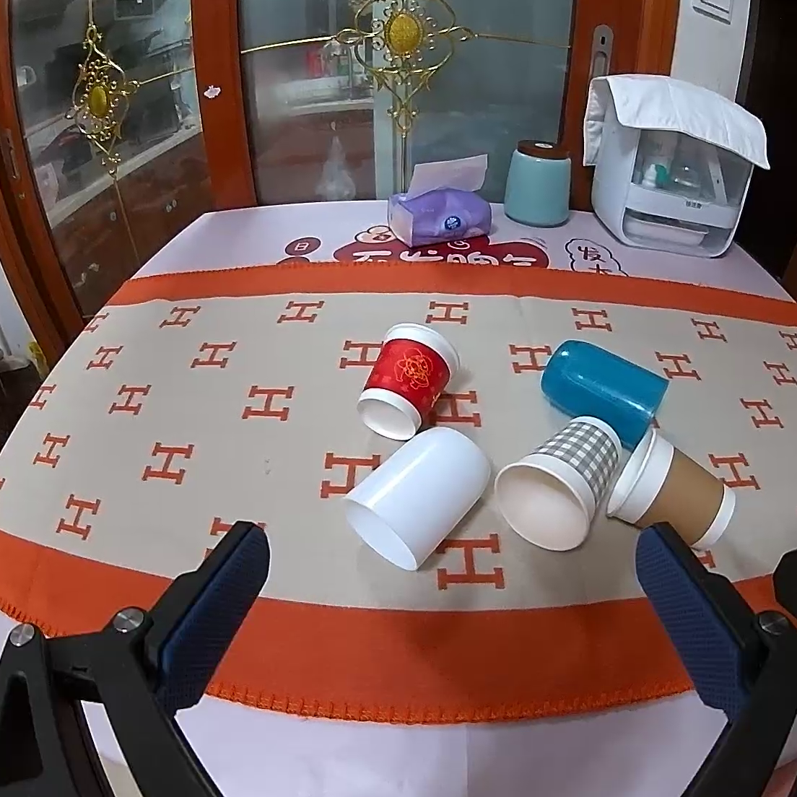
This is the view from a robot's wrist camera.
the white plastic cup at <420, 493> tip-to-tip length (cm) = 10.0
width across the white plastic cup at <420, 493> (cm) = 6.2
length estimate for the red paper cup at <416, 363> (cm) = 9.7
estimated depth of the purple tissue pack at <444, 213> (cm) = 60.4
